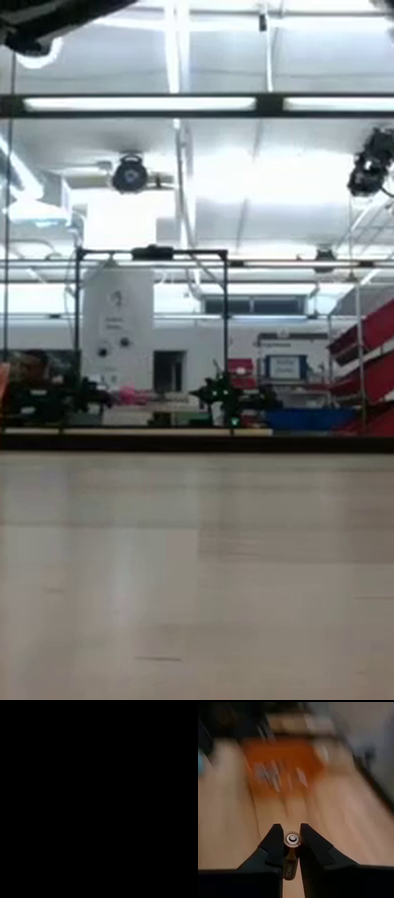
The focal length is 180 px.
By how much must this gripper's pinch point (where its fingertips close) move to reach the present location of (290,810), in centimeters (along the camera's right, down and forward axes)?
(-0.9, 0.8, 35.3)

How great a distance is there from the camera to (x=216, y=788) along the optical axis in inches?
17.33

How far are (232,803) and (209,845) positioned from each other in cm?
12.2

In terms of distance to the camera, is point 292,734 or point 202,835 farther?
point 292,734

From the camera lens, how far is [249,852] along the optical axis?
1.172ft

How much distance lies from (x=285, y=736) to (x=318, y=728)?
0.610 ft

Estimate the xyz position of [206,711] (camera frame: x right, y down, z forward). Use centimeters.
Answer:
(-11.1, -11.1, 20.6)

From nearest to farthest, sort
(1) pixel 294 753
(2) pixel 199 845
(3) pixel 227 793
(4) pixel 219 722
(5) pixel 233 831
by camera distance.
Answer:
(4) pixel 219 722
(2) pixel 199 845
(5) pixel 233 831
(3) pixel 227 793
(1) pixel 294 753

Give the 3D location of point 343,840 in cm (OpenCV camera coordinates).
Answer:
(11.2, 9.8, 44.7)

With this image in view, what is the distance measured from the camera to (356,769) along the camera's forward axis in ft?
2.191

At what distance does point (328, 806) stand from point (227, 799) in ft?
0.899

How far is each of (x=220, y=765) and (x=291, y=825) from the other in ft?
0.892

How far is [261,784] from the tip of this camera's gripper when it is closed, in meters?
0.310

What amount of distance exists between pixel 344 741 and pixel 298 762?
0.998 ft

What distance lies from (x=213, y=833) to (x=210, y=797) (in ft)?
0.334

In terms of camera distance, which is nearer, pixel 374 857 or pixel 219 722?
pixel 219 722

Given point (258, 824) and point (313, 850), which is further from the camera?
point (258, 824)

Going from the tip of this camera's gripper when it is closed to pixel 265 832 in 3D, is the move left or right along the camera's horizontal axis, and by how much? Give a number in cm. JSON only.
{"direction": "left", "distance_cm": 6.4}

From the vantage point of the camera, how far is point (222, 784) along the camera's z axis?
17.87 inches

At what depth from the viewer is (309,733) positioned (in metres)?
0.743

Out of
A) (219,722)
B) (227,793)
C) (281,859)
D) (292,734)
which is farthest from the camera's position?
(292,734)

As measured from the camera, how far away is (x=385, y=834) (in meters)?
0.500

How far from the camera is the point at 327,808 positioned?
50.4cm

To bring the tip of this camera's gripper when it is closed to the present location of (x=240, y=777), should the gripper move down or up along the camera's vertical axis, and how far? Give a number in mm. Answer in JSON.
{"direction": "up", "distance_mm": 85}

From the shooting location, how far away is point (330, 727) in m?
0.821

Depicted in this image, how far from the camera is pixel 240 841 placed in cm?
36.6

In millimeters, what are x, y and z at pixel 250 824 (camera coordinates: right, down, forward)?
(-105, 56, 401)
